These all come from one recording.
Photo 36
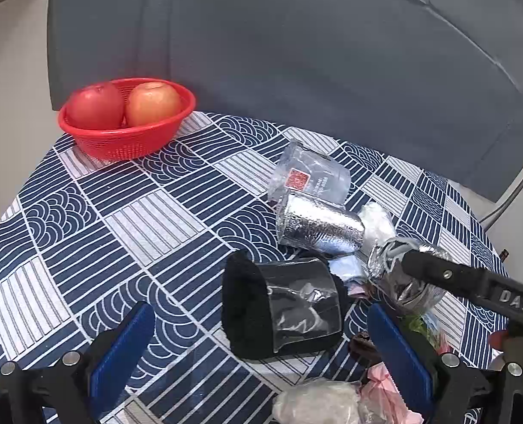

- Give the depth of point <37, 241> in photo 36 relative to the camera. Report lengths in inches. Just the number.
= 7.2
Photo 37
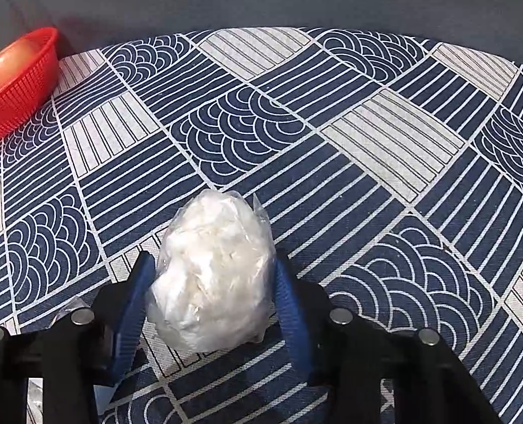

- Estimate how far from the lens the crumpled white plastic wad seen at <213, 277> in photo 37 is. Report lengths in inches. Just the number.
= 3.8
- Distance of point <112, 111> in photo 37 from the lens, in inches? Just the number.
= 8.9
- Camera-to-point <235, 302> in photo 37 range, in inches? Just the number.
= 3.9
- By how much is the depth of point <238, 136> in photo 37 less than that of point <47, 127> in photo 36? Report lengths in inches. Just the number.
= 5.2
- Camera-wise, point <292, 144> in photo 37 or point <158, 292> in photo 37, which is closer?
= point <158, 292> in photo 37
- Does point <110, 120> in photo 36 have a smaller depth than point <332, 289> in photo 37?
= Nope
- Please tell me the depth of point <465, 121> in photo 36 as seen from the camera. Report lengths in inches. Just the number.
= 16.3
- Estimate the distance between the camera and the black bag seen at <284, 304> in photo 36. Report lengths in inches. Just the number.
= 5.9
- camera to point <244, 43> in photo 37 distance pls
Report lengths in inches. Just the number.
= 9.6
